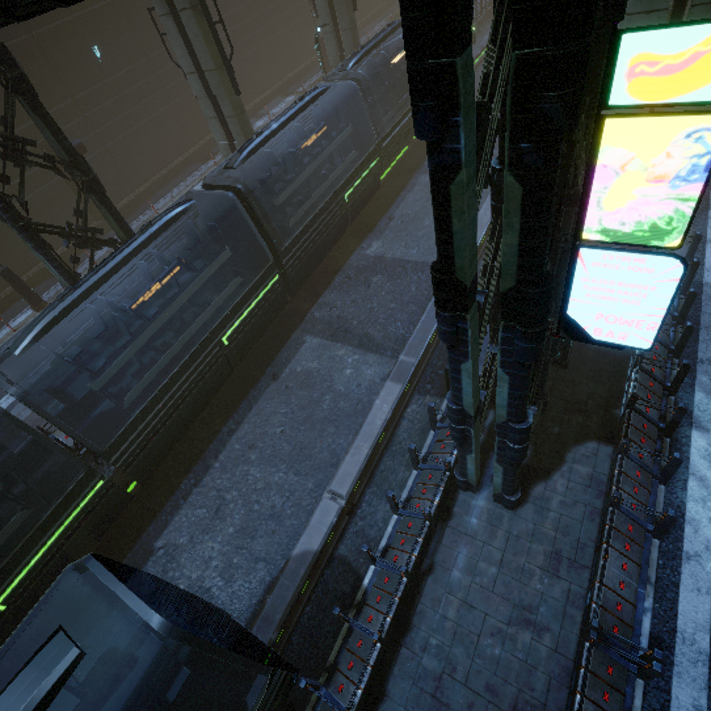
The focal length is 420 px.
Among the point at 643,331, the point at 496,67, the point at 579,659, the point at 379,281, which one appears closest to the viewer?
the point at 643,331

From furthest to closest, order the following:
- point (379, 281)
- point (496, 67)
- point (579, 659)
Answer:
point (379, 281), point (579, 659), point (496, 67)

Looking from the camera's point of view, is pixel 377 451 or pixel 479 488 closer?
pixel 479 488

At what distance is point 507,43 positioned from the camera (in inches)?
193

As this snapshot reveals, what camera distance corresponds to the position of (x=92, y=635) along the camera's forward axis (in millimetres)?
10981

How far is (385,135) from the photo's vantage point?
18.9 meters

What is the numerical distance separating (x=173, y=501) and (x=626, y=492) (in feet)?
39.1

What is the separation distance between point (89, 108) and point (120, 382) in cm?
2018

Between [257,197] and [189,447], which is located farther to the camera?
[257,197]

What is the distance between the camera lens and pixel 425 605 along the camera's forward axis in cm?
897

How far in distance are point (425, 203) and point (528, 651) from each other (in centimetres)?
1754

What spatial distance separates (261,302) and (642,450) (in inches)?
448

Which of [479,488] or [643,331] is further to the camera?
[479,488]

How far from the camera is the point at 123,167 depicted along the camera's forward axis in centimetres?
2609

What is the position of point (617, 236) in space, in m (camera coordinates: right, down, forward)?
(2.43, -1.12, 4.00)

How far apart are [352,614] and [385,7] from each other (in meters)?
56.0

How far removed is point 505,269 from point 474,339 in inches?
60.5

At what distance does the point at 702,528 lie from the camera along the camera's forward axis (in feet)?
29.1

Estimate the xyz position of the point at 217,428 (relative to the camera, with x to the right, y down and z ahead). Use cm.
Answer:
(-479, 247, 1436)

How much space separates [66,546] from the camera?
10.5 metres

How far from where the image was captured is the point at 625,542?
849cm

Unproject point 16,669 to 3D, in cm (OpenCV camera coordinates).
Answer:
(-878, 809, 1084)

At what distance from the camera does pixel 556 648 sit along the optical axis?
321 inches
